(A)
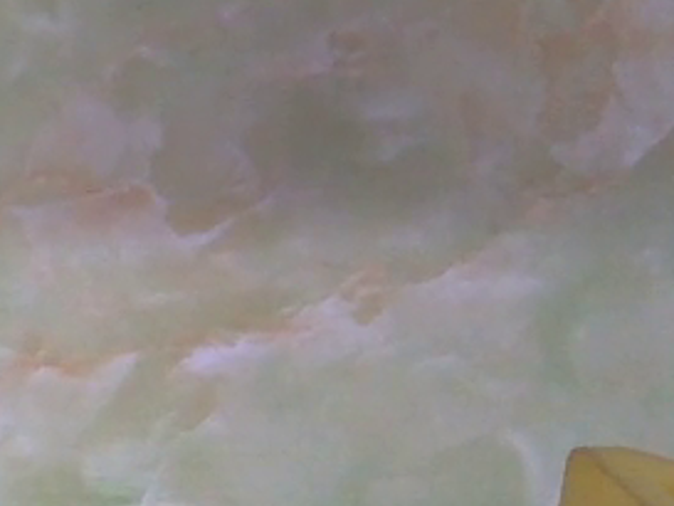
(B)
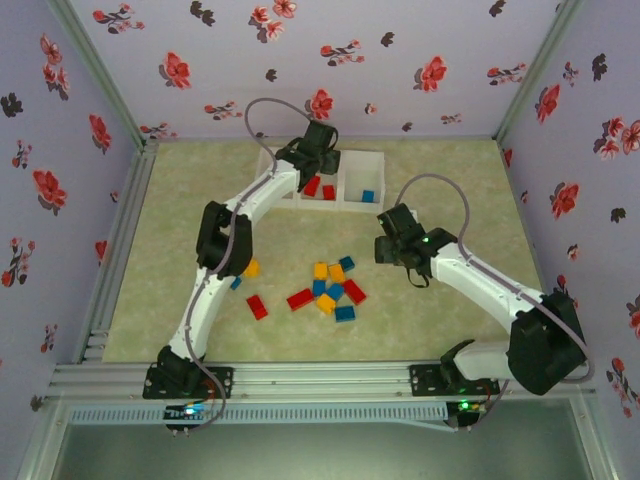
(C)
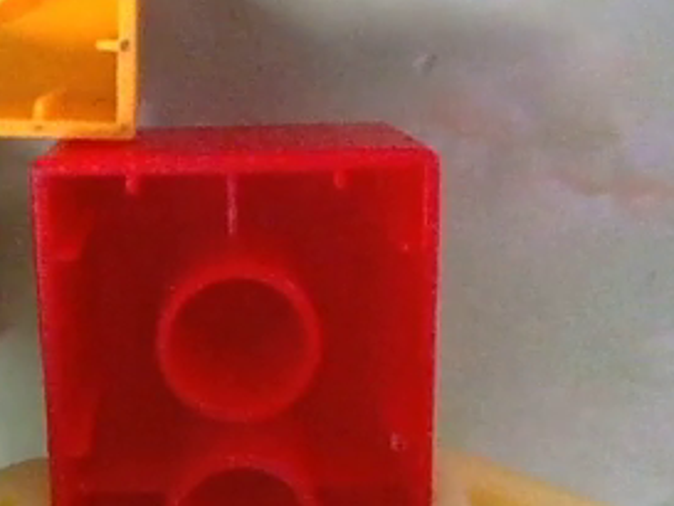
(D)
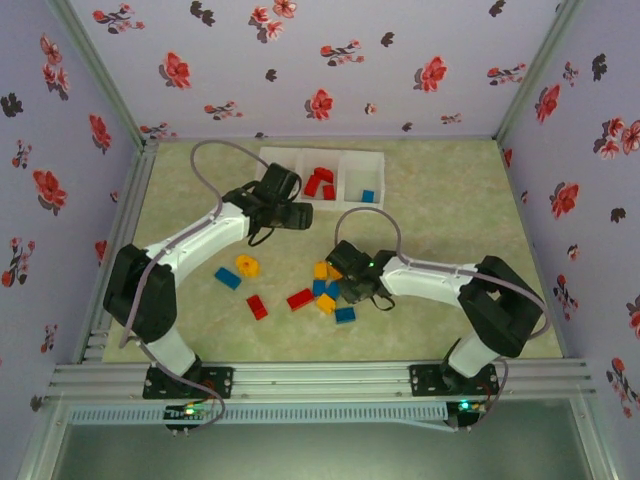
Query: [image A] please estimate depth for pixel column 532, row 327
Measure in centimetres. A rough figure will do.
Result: 20 cm
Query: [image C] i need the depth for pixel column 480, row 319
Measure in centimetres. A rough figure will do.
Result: 11 cm
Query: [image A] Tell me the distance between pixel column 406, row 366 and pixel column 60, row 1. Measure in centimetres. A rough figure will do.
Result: 10 cm
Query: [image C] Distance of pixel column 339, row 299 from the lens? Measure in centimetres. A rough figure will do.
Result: 7 cm
